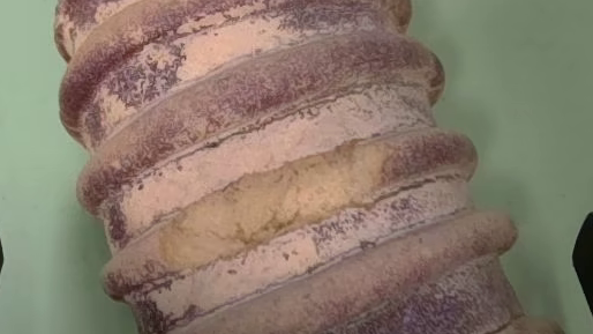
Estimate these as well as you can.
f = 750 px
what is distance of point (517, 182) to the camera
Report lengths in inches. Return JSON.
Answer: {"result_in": 6}
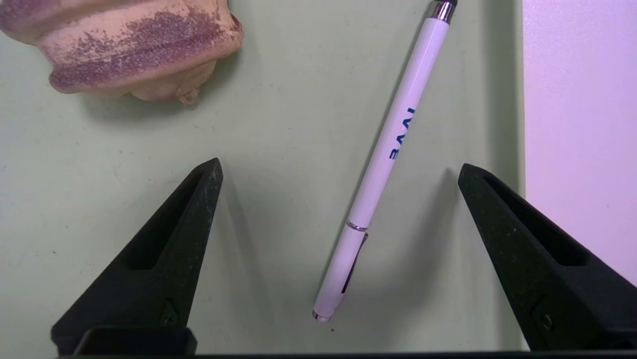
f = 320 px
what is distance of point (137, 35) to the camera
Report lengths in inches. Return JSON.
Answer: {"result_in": 3}
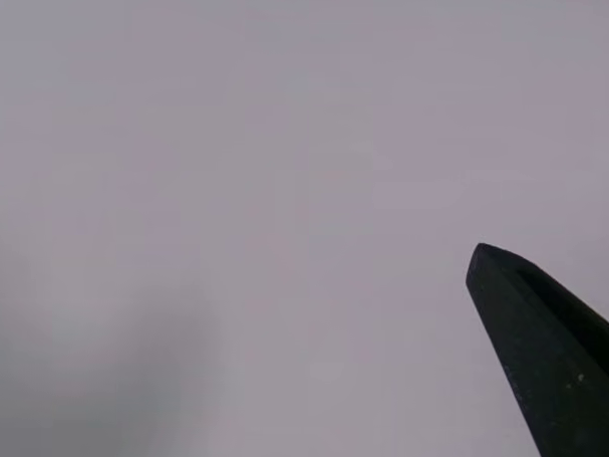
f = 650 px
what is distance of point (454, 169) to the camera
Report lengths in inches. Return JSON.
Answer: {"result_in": 12}
